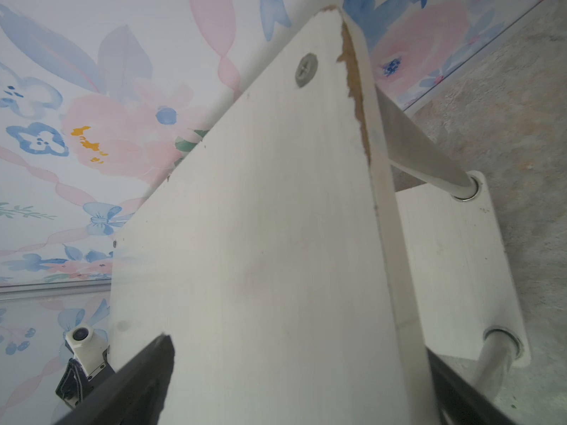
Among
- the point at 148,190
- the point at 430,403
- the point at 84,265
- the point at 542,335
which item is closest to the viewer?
the point at 430,403

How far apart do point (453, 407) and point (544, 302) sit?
335 millimetres

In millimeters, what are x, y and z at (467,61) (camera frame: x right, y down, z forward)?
(274, -211, 354)

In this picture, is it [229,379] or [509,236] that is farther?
[509,236]

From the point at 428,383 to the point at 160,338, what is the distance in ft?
0.313

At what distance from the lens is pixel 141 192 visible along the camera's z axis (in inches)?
18.26

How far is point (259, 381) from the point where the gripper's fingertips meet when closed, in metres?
0.036

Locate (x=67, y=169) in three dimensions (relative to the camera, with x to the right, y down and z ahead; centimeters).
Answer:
(-33.7, -6.3, 37.5)

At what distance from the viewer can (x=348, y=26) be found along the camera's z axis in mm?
101

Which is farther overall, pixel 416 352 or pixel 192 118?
pixel 192 118

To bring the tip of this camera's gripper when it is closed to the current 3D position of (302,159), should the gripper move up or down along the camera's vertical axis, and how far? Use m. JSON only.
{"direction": "up", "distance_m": 0.073}

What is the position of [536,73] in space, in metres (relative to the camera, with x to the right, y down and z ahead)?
(0.316, -0.163, 0.296)

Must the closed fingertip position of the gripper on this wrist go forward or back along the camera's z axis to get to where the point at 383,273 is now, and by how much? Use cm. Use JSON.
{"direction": "back", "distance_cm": 2.0}

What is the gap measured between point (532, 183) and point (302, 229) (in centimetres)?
35.2

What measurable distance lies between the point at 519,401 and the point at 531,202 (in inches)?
8.75

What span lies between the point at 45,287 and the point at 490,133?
43.19 inches

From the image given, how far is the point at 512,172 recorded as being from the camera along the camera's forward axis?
304 mm

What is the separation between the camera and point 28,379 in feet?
2.037

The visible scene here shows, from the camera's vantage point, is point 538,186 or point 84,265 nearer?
point 538,186

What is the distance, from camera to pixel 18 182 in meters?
0.375

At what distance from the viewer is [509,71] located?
316mm

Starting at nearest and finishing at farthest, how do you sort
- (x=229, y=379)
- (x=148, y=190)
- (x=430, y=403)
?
1. (x=430, y=403)
2. (x=229, y=379)
3. (x=148, y=190)

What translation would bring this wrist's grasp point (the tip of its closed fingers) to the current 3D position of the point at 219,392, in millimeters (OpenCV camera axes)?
(-39, 53, 53)

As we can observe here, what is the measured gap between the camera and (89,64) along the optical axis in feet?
0.841

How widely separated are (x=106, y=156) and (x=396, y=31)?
17.45 inches

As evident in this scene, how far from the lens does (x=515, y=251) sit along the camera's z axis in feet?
0.967

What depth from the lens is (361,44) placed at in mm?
100
